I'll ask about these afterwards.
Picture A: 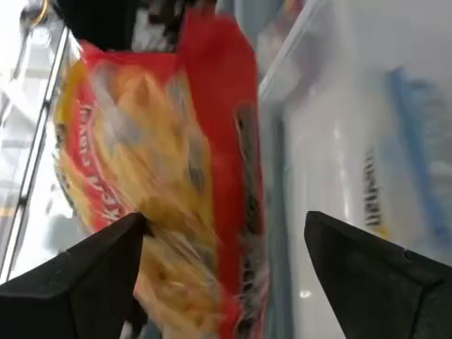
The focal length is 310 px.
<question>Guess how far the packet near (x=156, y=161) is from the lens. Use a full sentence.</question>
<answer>The picture puts the packet near (x=156, y=161) at a depth of 10.1 centimetres.</answer>
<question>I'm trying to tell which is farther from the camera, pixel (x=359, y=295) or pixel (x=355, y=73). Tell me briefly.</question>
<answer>For pixel (x=359, y=295) versus pixel (x=355, y=73), the deeper object is pixel (x=355, y=73).</answer>
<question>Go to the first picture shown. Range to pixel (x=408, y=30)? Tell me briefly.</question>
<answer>The z-distance from the camera to pixel (x=408, y=30) is 33.9 centimetres.</answer>
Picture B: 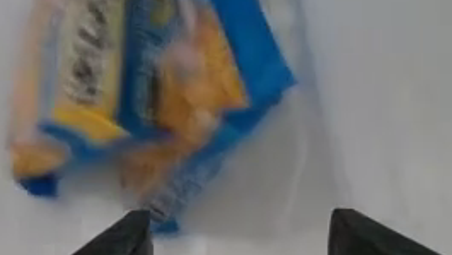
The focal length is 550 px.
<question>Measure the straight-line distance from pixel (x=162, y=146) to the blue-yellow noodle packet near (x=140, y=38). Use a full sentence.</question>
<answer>The straight-line distance between pixel (x=162, y=146) and the blue-yellow noodle packet near (x=140, y=38) is 4.2 centimetres.</answer>
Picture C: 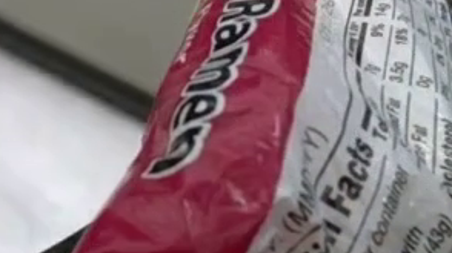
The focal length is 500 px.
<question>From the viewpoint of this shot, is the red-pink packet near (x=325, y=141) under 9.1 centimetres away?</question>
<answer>yep</answer>
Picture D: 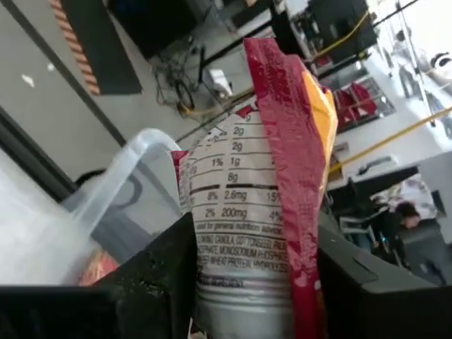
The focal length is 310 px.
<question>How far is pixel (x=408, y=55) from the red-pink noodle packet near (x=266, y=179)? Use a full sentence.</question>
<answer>The actual distance between pixel (x=408, y=55) and the red-pink noodle packet near (x=266, y=179) is close to 512.2 centimetres.</answer>
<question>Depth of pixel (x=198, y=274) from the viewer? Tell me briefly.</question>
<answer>The distance between the lens and pixel (x=198, y=274) is 8.3 centimetres.</answer>
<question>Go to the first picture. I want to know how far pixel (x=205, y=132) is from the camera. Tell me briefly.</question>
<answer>The camera sees pixel (x=205, y=132) at a depth of 9.9 centimetres.</answer>
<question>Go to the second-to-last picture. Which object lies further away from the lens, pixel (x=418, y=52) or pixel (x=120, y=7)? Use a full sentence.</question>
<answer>Out of pixel (x=418, y=52) and pixel (x=120, y=7), the one further from the camera is pixel (x=120, y=7).</answer>
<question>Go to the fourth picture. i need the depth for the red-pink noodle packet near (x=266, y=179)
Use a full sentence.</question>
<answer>The scene depth at the red-pink noodle packet near (x=266, y=179) is 8.2 centimetres.</answer>
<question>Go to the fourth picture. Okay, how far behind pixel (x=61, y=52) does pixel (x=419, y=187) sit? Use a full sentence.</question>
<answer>With pixel (x=61, y=52) set to zero depth, pixel (x=419, y=187) sits at 323.9 centimetres.</answer>
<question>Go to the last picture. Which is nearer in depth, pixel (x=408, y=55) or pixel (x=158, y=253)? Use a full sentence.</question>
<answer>Of pixel (x=408, y=55) and pixel (x=158, y=253), nearest the camera position is pixel (x=158, y=253).</answer>
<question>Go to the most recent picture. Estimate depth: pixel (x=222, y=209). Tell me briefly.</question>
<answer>From the lens, pixel (x=222, y=209) is about 8.2 centimetres away.</answer>
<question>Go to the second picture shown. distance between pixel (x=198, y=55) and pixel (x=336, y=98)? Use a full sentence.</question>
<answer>The segment joining pixel (x=198, y=55) and pixel (x=336, y=98) has a length of 11.7 centimetres.</answer>
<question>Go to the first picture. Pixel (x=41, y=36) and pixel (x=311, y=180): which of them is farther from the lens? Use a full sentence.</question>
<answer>Of pixel (x=41, y=36) and pixel (x=311, y=180), the one with the larger depth is pixel (x=41, y=36).</answer>
